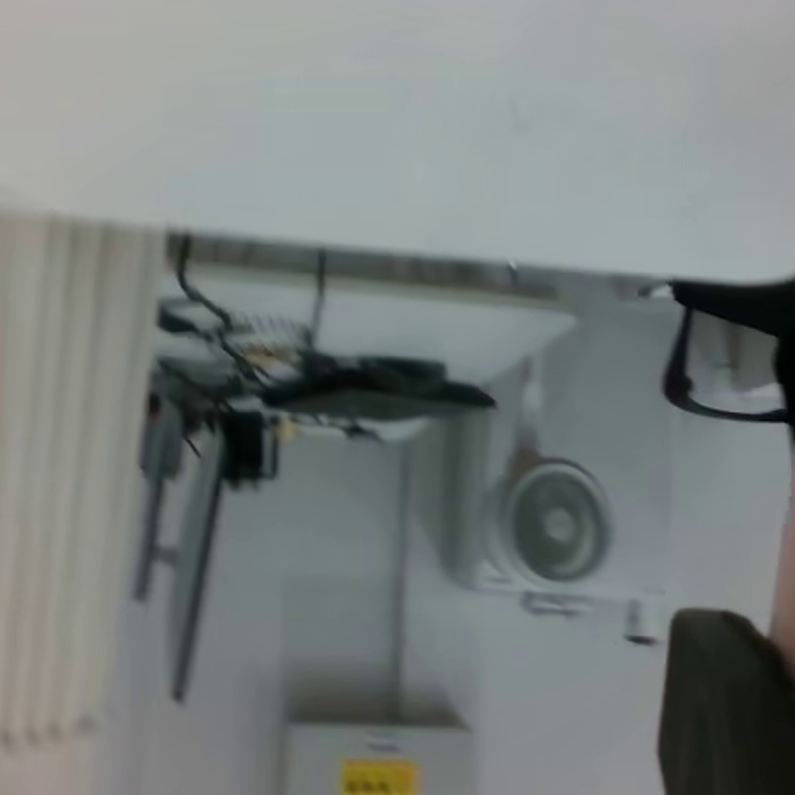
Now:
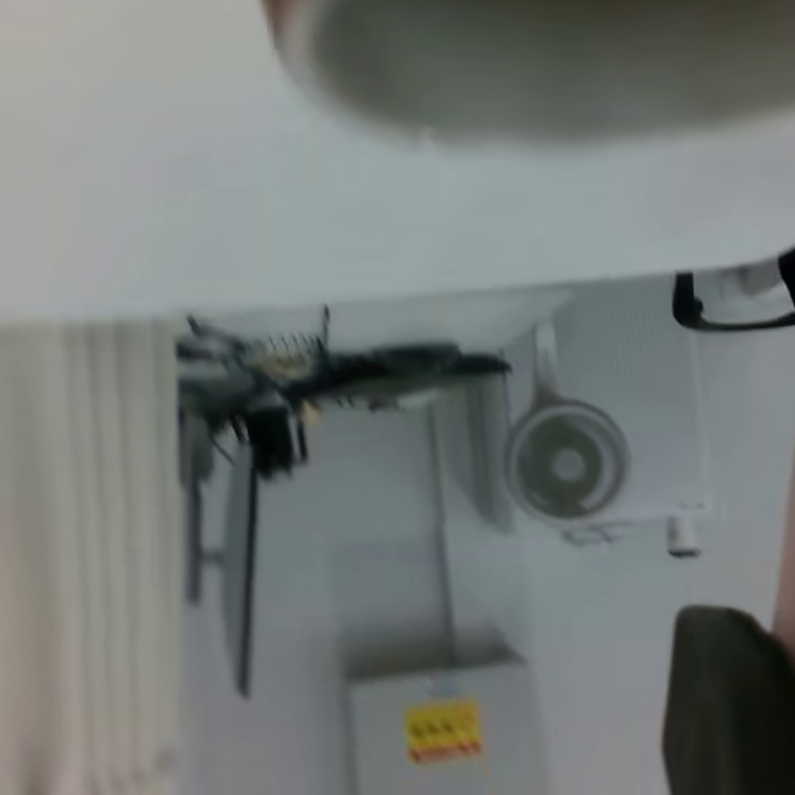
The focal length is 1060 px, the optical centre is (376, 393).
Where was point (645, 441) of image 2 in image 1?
[618, 515]
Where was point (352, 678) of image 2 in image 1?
[292, 719]
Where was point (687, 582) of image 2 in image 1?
[640, 671]
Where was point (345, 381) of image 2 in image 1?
[327, 389]
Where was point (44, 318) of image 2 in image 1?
[29, 202]
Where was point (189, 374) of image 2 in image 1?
[169, 350]
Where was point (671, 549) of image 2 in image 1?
[629, 634]
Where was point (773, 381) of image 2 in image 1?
[753, 476]
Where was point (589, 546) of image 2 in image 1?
[547, 617]
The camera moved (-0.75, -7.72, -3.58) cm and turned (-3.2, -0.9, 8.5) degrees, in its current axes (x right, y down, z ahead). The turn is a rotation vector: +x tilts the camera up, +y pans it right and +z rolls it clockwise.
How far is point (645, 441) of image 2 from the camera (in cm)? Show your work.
In image 1: (618, 515)
Lens distortion: small
Without the rotation = (618, 515) rotated by (3.2, 0.9, -8.5) degrees = (646, 418)
Shift in y = 418 - 441 = -23 px
Pixels from centre = 418 - 393 = 25 px
Depth = (focal length * move down - pixels from centre * move ahead) / shift = (1060 * (-7.72) - 25 * (-3.58)) / (-23) = (-8183.2 - (-89.5)) / (-23) = -8093.7 / (-23) = 351.9 cm
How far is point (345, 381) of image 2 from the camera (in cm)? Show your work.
In image 1: (327, 389)
Lens distortion: small
Without the rotation = (327, 389) rotated by (3.2, 0.9, -8.5) degrees = (339, 336)
Shift in y = 336 - 381 = -45 px
Pixels from centre = 336 - 393 = -57 px
Depth = (focal length * move down - pixels from centre * move ahead) / shift = (1060 * (-7.72) - (-57) * (-3.58)) / (-45) = (-8183.2 - 204.06) / (-45) = -8387.26 / (-45) = 186.4 cm
